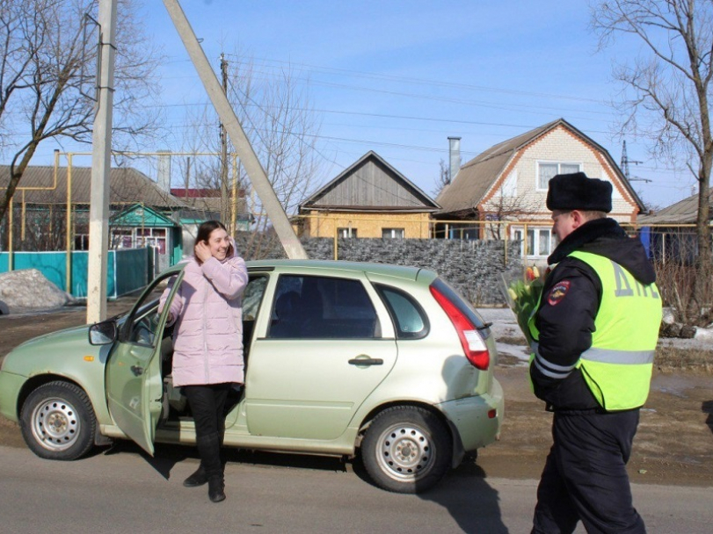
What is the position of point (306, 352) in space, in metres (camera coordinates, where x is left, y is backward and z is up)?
(0.35, -5.16, -0.61)

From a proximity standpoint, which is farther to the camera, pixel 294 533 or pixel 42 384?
pixel 42 384

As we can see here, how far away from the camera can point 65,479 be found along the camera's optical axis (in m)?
5.29

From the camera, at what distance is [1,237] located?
24578 mm

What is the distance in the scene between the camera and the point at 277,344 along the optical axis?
5.21 metres

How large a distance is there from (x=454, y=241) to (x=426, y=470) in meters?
14.3

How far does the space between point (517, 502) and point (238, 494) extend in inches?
76.5

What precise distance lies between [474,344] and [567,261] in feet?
6.97

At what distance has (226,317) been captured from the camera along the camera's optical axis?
4861mm

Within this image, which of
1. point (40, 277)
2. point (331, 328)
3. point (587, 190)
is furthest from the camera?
point (40, 277)

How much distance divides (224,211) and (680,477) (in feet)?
35.1

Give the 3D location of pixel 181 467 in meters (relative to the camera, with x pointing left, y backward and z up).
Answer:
(1.36, -5.66, -1.56)

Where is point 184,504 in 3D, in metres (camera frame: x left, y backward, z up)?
(1.15, -4.86, -1.59)

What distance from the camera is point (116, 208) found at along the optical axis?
30.1 m

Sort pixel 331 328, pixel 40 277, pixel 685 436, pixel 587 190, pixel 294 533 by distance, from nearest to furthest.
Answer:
pixel 587 190 → pixel 294 533 → pixel 331 328 → pixel 685 436 → pixel 40 277

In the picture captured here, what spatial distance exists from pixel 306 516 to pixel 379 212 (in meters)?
26.2

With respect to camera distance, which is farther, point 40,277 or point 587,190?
point 40,277

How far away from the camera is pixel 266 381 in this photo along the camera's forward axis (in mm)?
5159

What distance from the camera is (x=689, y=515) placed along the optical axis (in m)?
4.90

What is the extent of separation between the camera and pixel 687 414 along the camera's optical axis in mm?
7523

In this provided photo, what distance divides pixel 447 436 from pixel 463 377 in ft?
1.45

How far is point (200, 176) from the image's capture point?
1610 cm

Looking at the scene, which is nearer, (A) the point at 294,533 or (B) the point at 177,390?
(A) the point at 294,533
